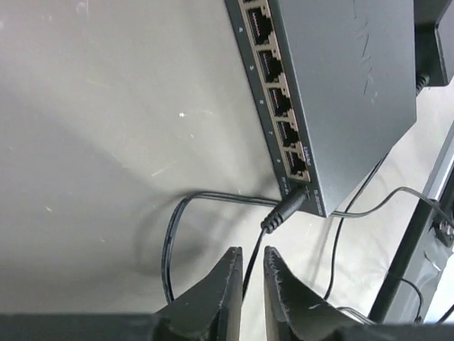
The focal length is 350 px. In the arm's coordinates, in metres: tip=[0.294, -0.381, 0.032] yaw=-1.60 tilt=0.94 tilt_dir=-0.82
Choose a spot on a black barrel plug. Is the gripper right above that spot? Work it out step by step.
Black barrel plug: pixel (283, 210)
Going straight down, the gripper lands at: (226, 246)
Error right in the image ≈ 0.021 m
Error up in the image ≈ 0.016 m
Image right, in the arm's axes = (cos(yaw), sin(yaw)) = (cos(-1.60), sin(-1.60)) = (-0.029, -1.000)
Image up, in the arm's axes = (-sin(yaw), cos(yaw)) = (1.000, -0.029)
Move = error right × image right + error up × image up = 0.021 × (-0.029, -1.000) + 0.016 × (1.000, -0.029) = (0.015, -0.021) m
Target = tip + move = (0.294, -0.381) + (0.015, -0.021) = (0.309, -0.402) m
Distance to move = √(0.015² + (-0.021)²) = 0.026 m
Lined up (within 0.02 m)? 0.026 ≥ 0.02, so no
